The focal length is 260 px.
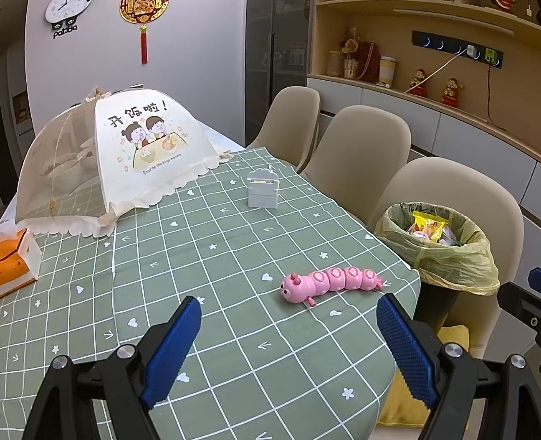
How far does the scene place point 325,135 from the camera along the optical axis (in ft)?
3.52

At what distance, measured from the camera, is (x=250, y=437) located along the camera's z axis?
0.592 ft

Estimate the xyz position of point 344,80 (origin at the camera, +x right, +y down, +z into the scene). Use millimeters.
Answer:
(367, -724, 1143)

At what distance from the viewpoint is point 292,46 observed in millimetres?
1354

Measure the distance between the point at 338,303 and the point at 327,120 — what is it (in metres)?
1.17

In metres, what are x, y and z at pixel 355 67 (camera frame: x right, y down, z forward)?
(0.462, -0.865, 1.207)

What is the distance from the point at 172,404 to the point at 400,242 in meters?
0.41

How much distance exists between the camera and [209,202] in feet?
1.69

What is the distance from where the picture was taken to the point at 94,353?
0.24 meters

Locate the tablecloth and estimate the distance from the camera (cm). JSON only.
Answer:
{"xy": [215, 343], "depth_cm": 27.0}

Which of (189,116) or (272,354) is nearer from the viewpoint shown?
(272,354)

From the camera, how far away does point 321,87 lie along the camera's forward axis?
1272mm

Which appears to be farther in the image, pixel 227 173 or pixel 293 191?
pixel 227 173

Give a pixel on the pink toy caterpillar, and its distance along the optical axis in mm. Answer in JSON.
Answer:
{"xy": [332, 282], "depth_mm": 322}

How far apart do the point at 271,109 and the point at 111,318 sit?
4.754 ft

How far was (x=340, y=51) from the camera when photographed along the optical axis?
1.28m

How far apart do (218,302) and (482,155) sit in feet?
3.12

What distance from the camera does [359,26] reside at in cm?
115.7

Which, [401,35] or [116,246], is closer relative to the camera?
[116,246]
